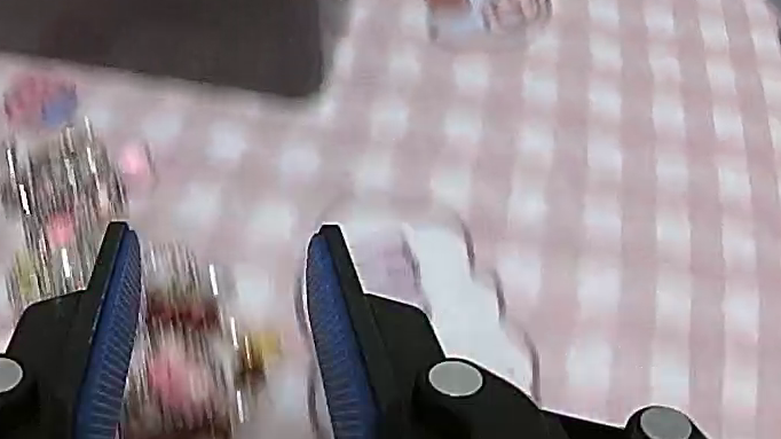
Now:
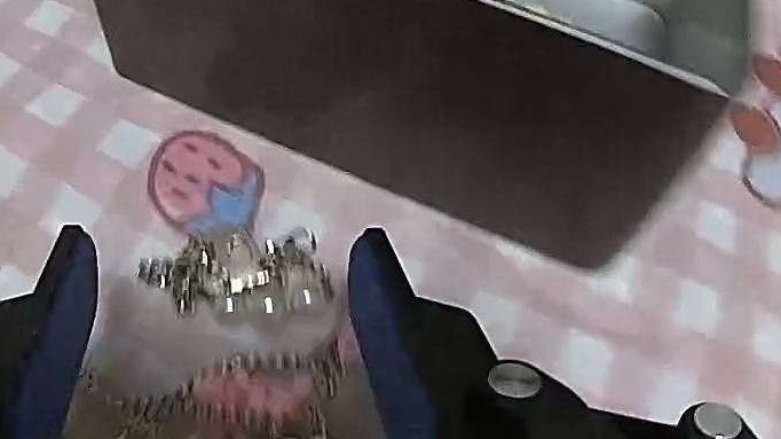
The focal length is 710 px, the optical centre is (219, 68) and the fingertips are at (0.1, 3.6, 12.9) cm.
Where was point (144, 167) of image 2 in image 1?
[2, 106]
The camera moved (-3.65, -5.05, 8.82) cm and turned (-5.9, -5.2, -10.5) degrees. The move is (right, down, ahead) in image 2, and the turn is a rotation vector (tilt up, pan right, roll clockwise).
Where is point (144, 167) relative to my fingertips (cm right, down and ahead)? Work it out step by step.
Match in image 1: (2, 106)
Lens distortion: small
Without the rotation = (2, 106) rotated by (5.9, 5.2, 10.5) degrees = (73, 0)
Shift in y = 0 - 167 = -167 px
Pixels from centre = 0 - 68 = -68 px
Depth = (focal length * move down - pixels from centre * move ahead) / shift = (710 * (-5.05) - (-68) * 8.82) / (-167) = (-3585.5 - (-599.76)) / (-167) = -2985.74 / (-167) = 17.9 cm
Right of the camera = (x - centre x) * depth / focal length = (144 - 219) * 17.9 / 710 = -1.9 cm
Down from the camera = (y - centre y) * depth / focal length = (167 - 68) * 17.9 / 710 = 2.5 cm
From the fingertips = (right, down, depth) - fingertips = (-1.9, 2.5, 17.9) - (0.1, 3.6, 12.9) = (-2.0, -1.1, 5.0) cm
Would closing now pinch that exact spot? no
